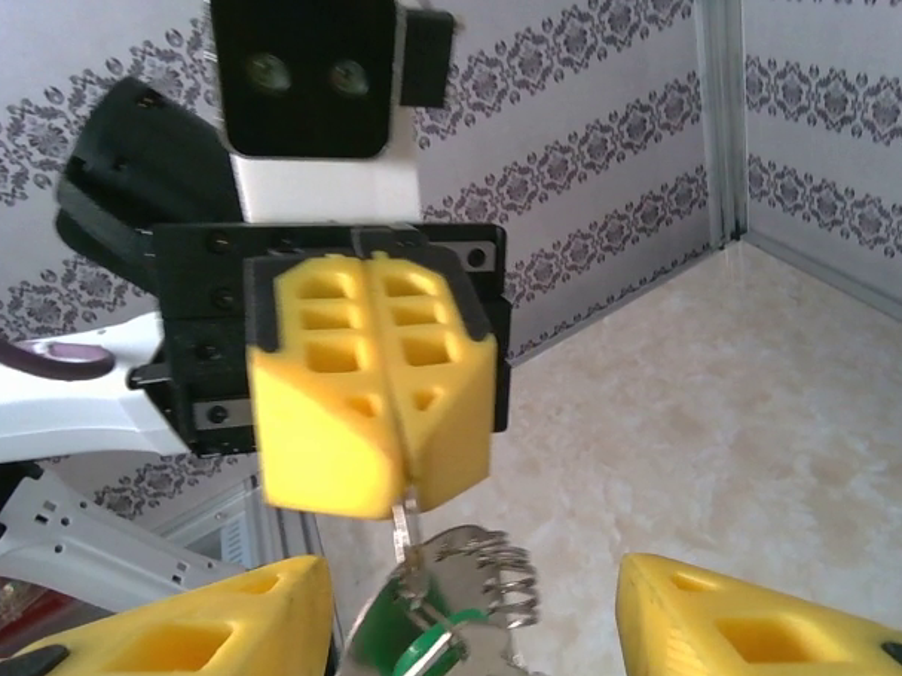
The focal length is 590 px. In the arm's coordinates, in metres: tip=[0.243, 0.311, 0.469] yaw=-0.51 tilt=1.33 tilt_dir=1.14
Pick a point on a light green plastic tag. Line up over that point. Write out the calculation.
Light green plastic tag: pixel (424, 647)
Going straight down, the gripper lands at: (494, 612)
Gap right in the picture ~ -0.011 m
Gap up in the picture ~ -0.004 m
Picture right, in the arm's axes = (cos(yaw), sin(yaw)) = (cos(-0.51), sin(-0.51)) = (0.873, -0.488)
Picture up, in the arm's axes = (-sin(yaw), cos(yaw)) = (0.488, 0.873)
Move = gap right * picture right + gap up * picture up = -0.011 * (0.873, -0.488) + (-0.004) * (0.488, 0.873) = (-0.012, 0.002) m
New position = tip + move = (0.243, 0.311) + (-0.012, 0.002) = (0.231, 0.313) m
Length of the move = sqrt((-0.012)**2 + 0.002**2) = 0.012 m
Already lined up (within 0.02 m)? 0.012 < 0.02, so yes
